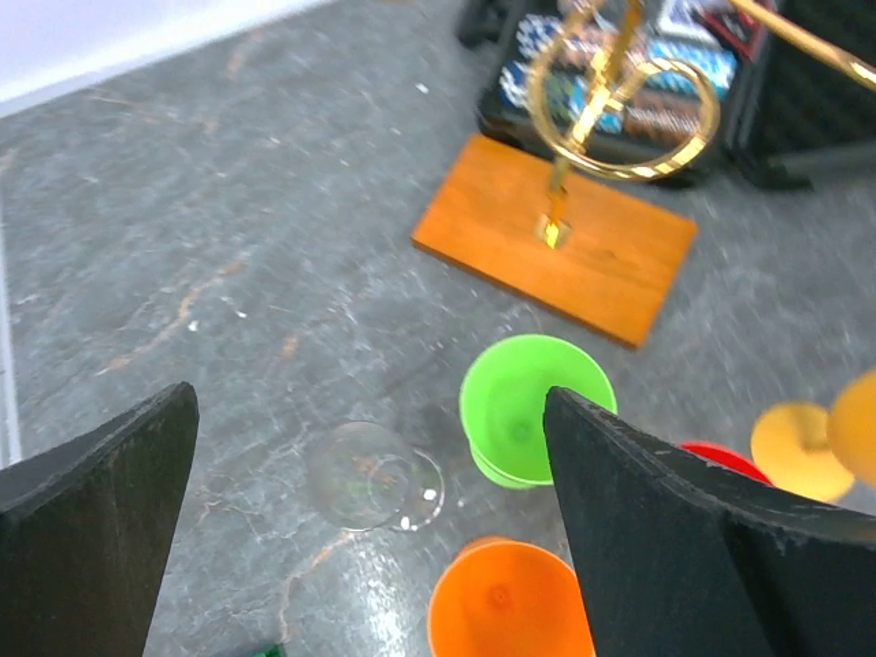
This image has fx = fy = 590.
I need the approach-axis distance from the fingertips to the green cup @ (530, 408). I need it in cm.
9.1 centimeters.

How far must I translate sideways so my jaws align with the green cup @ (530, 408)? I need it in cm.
Right by 8.5 centimeters.

